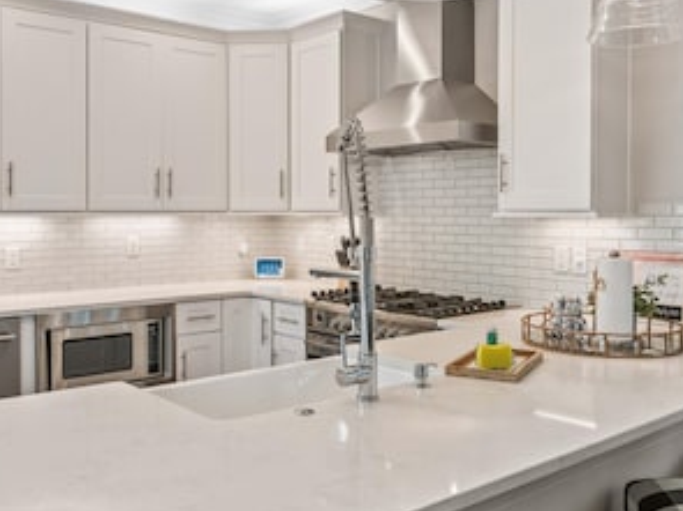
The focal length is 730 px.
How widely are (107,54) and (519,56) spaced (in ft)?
7.47

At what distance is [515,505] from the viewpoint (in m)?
1.67

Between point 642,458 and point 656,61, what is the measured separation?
1.76m

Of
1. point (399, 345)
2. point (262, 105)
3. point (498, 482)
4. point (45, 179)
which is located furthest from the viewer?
point (262, 105)

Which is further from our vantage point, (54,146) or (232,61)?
(232,61)

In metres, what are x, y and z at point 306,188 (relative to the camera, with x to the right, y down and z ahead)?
(-0.22, -0.42, 4.41)

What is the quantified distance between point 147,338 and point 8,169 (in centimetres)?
115

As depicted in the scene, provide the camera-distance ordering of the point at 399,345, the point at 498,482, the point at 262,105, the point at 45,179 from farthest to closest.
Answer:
the point at 262,105, the point at 45,179, the point at 399,345, the point at 498,482

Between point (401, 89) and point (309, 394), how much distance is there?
2.11 m

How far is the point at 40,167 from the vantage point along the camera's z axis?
12.4 ft

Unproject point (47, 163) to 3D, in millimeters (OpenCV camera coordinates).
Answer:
(-1579, -500, 3793)

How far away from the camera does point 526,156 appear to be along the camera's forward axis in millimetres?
3187

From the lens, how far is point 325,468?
131cm

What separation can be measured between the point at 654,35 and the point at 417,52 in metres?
1.60

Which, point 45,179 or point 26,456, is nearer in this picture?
point 26,456

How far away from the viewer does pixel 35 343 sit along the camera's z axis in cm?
352

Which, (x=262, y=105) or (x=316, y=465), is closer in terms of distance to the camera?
(x=316, y=465)

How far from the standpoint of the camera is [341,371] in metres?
1.73

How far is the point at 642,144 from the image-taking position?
3140 millimetres

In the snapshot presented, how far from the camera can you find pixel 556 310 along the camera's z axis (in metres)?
2.58

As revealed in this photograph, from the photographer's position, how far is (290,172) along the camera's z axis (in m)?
4.50

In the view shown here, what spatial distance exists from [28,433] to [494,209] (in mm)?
2709

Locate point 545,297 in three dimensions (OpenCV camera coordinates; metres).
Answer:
(0.96, 0.19, 3.53)
